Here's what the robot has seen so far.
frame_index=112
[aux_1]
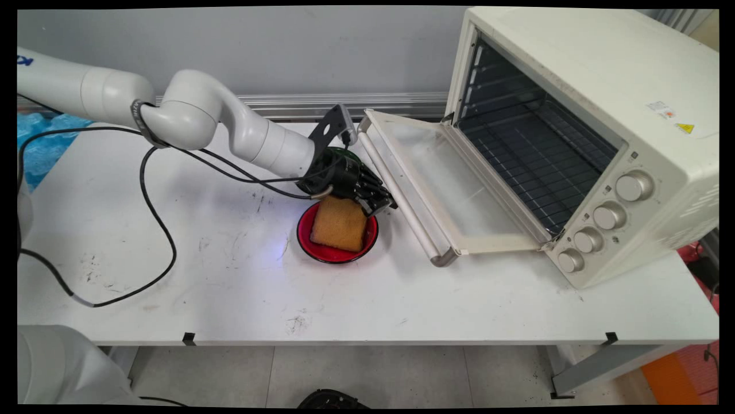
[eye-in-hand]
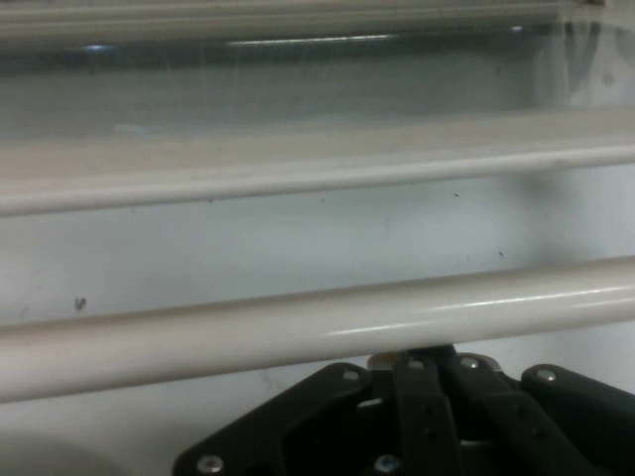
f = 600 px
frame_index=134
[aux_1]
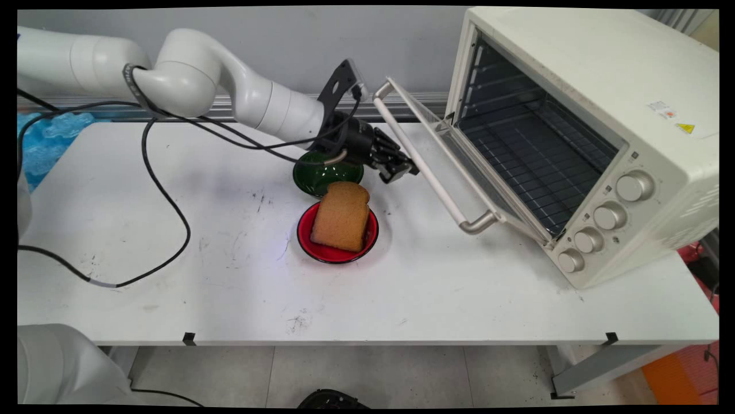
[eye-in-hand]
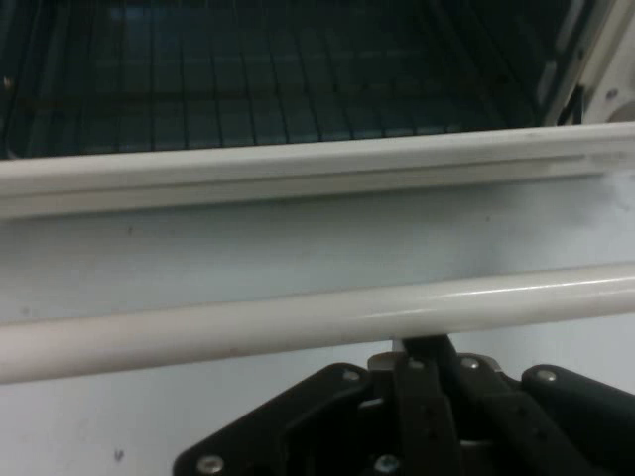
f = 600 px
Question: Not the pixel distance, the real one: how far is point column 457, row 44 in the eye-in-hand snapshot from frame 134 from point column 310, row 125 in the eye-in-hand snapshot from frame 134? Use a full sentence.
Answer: The segment joining point column 457, row 44 in the eye-in-hand snapshot from frame 134 and point column 310, row 125 in the eye-in-hand snapshot from frame 134 has a length of 0.17 meters.

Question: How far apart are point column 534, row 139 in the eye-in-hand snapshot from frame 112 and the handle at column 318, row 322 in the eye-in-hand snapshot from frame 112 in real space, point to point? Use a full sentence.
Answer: Taking depth into account, point column 534, row 139 in the eye-in-hand snapshot from frame 112 and the handle at column 318, row 322 in the eye-in-hand snapshot from frame 112 are 0.08 meters apart.

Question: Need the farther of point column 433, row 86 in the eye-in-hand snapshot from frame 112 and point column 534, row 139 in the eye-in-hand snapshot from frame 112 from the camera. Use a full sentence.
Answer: Given point column 433, row 86 in the eye-in-hand snapshot from frame 112 and point column 534, row 139 in the eye-in-hand snapshot from frame 112, the farther one from the lens is point column 433, row 86 in the eye-in-hand snapshot from frame 112.

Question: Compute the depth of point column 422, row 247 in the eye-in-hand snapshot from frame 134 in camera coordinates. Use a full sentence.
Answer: The camera sees point column 422, row 247 in the eye-in-hand snapshot from frame 134 at a depth of 0.43 meters.

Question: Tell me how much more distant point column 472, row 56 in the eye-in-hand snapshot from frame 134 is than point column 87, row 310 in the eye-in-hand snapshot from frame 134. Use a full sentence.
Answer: With point column 87, row 310 in the eye-in-hand snapshot from frame 134 set to zero depth, point column 472, row 56 in the eye-in-hand snapshot from frame 134 sits at 0.16 meters.

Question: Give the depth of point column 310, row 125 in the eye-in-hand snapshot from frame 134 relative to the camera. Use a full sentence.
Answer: Looking through the camera, point column 310, row 125 in the eye-in-hand snapshot from frame 134 is about 0.49 meters away.

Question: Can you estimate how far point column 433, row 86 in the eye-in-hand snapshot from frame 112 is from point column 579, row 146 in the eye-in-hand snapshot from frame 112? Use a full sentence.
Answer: Between point column 579, row 146 in the eye-in-hand snapshot from frame 112 and point column 433, row 86 in the eye-in-hand snapshot from frame 112, the distance is 0.24 meters.

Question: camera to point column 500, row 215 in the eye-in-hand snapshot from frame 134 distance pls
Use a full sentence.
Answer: From where the picture was taken, point column 500, row 215 in the eye-in-hand snapshot from frame 134 is about 0.45 meters away.

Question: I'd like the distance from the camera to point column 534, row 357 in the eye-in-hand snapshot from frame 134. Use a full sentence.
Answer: The distance from the camera to point column 534, row 357 in the eye-in-hand snapshot from frame 134 comes out to 0.38 meters.

